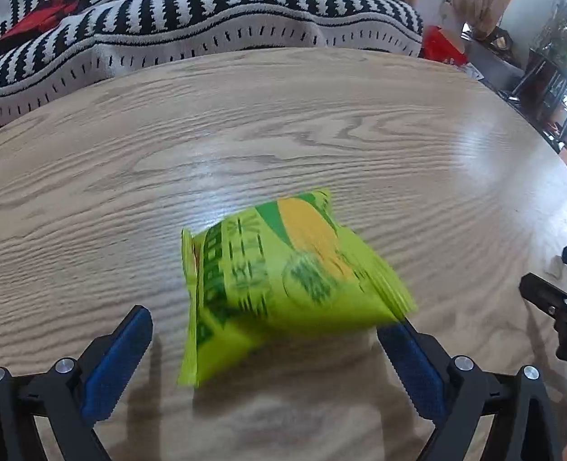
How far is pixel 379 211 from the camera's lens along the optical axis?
0.172m

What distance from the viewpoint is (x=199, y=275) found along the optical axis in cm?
10.1

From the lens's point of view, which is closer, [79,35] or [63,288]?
[63,288]

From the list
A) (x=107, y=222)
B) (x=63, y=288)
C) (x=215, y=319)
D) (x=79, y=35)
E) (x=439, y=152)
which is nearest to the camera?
(x=215, y=319)

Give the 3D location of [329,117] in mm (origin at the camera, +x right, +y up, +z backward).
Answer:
(41, 98, -227)

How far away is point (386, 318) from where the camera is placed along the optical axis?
86 millimetres

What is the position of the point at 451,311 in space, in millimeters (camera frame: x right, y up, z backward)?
(98, -46, -136)

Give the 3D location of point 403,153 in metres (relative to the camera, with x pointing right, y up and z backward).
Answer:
(0.100, 0.063, -0.210)

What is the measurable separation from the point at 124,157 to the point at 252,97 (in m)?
0.128

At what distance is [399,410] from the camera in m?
0.105

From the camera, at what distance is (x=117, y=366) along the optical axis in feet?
0.241

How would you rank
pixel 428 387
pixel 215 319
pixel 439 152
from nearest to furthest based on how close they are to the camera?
1. pixel 428 387
2. pixel 215 319
3. pixel 439 152

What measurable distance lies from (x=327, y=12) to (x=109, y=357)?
861 mm

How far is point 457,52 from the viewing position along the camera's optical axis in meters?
1.441

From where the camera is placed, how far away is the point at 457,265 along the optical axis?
0.154 meters

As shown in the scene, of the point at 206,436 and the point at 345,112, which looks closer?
the point at 206,436

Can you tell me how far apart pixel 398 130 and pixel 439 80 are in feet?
0.743

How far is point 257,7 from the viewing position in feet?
1.772

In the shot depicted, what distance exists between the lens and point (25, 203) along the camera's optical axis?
0.487 feet

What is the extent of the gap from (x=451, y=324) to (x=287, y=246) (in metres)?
0.113

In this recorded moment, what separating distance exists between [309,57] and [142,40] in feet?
1.530

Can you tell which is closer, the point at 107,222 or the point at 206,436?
the point at 206,436

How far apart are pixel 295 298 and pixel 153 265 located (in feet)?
0.289
